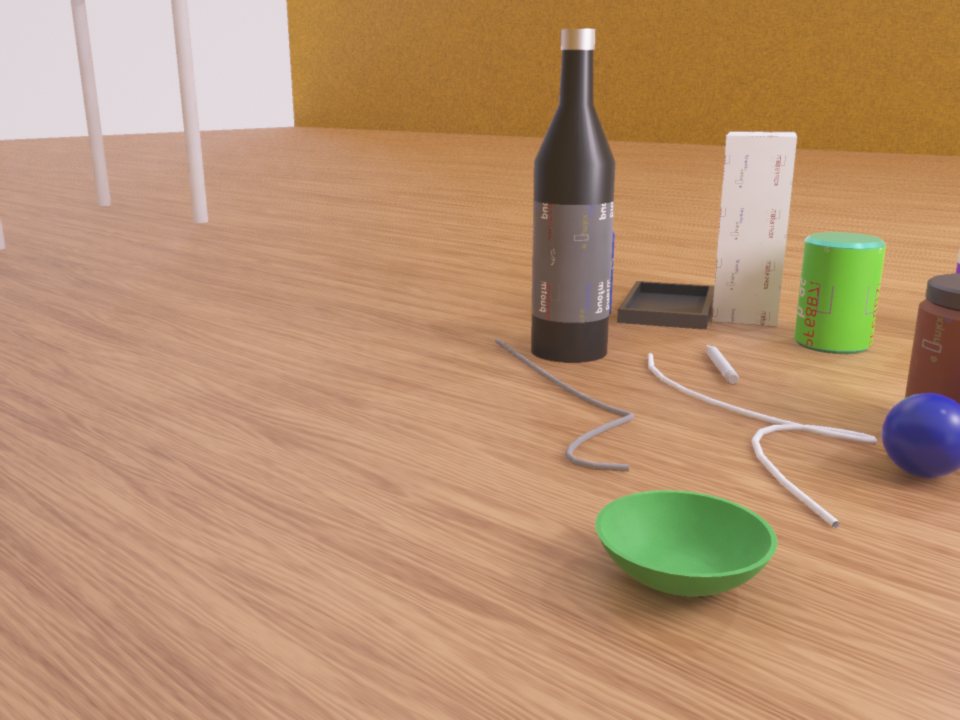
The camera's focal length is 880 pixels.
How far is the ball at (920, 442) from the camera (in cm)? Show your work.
Real span ≈ 5.4 cm
Opposite edges: (920, 394), (920, 476)
Span in pixels = 476 − 394 = 82 px
Depth = focal length × real span ÷ span in pixels = 880 × 5.4 ÷ 82 = 58.0 cm
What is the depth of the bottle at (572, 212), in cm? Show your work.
Real span ≈ 30.0 cm
Opposite edges: (566, 362), (580, 29)
Span in pixels = √((580 − 566)² + (362 − 29)²) = 333 px
Depth = focal length × real span ÷ span in pixels = 880 × 30.0 ÷ 333 = 79.3 cm
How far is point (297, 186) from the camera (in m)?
2.293
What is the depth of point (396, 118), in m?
4.967
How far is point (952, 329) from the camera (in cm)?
61.7
